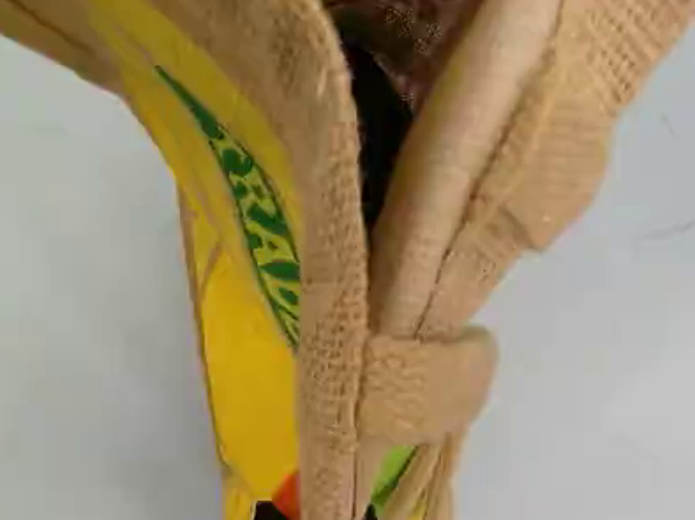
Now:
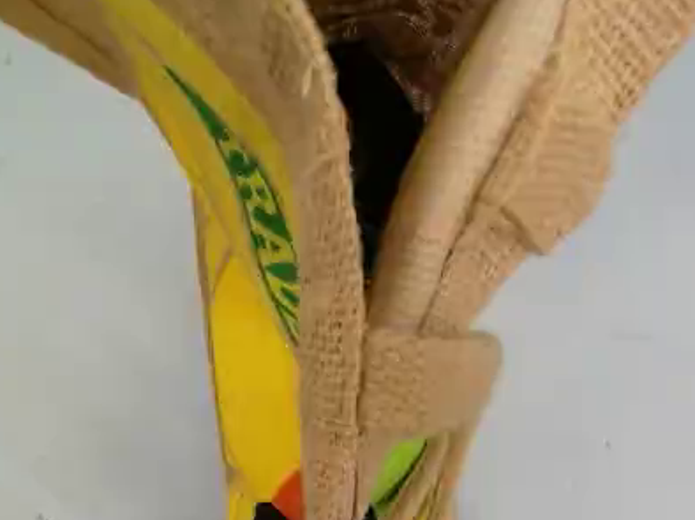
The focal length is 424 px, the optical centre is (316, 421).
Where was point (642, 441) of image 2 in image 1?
out of view
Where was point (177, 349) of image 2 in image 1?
[108, 343]
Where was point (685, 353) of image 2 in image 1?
[685, 482]
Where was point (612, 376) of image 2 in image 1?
[607, 490]
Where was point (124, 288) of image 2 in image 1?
[52, 247]
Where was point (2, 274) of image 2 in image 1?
out of view
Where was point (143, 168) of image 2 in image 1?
[111, 98]
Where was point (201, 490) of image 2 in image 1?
out of view
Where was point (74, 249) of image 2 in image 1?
out of view
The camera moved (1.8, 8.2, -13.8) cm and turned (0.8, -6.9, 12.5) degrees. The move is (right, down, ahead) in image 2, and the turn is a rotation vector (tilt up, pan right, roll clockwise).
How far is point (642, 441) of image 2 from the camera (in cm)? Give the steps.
In image 1: out of view, so can't triangulate
Depth by eye ~ 73.1 cm
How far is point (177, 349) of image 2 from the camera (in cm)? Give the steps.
In image 1: (108, 343)
Lens distortion: small
Corrected for the turn = (108, 343) rotated by (-0.8, 6.9, -12.5) degrees = (158, 392)
Parallax in y = 392 - 349 = 43 px
Pixels from centre = 392 - 421 = -29 px
Depth = (focal length * move down - pixels from centre * move ahead) / parallax = (424 * 8.2 - (-29) * (-13.8)) / 43 = (3476.8 - 400.2) / 43 = 3076.6 / 43 = 71.5 cm
